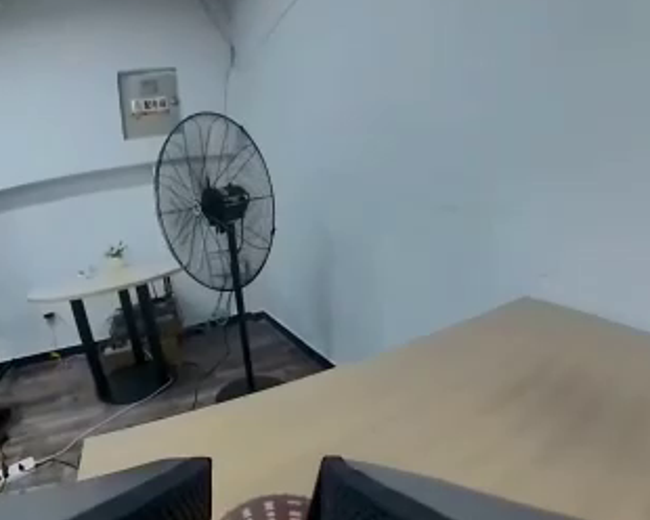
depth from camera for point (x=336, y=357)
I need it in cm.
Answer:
176.2 cm
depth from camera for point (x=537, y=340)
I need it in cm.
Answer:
54.9 cm
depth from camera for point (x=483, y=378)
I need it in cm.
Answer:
44.4 cm
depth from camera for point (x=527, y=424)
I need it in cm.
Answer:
33.6 cm
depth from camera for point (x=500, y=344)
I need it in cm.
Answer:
54.4 cm
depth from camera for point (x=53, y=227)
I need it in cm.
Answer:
192.8 cm
